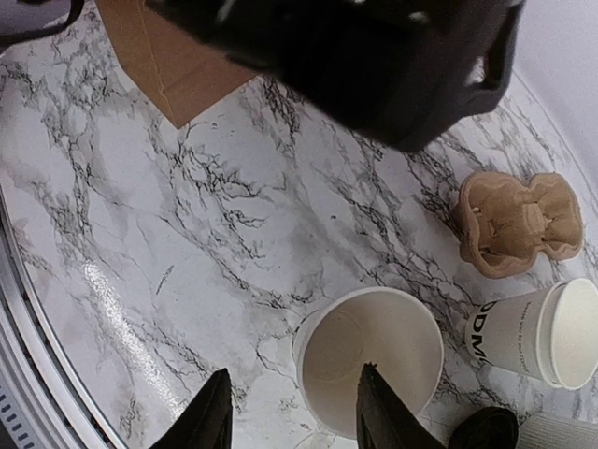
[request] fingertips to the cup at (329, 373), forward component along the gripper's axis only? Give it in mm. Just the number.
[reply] 107
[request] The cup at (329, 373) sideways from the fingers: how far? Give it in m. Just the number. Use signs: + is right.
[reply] +0.03
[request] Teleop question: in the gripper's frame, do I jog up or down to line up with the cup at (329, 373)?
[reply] down
